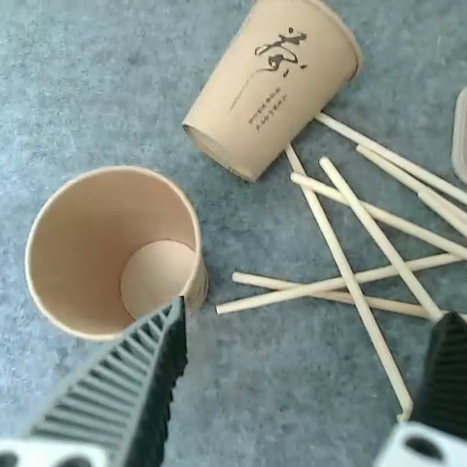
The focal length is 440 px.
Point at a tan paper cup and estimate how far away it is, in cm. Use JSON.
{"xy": [293, 53], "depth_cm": 21.0}
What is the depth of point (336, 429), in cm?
22.5
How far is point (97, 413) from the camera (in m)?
0.085
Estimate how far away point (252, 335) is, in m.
0.239
